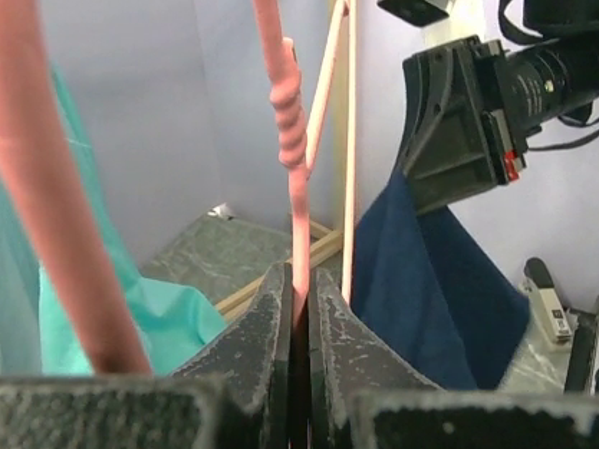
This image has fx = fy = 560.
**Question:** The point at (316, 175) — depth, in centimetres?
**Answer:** 100.9 cm

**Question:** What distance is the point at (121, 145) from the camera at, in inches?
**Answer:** 35.6 in

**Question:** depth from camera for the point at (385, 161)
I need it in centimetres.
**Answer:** 92.0 cm

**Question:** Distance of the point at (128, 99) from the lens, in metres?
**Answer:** 0.890 m

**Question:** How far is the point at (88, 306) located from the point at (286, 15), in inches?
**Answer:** 33.8 in

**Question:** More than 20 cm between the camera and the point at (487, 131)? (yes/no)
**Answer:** yes

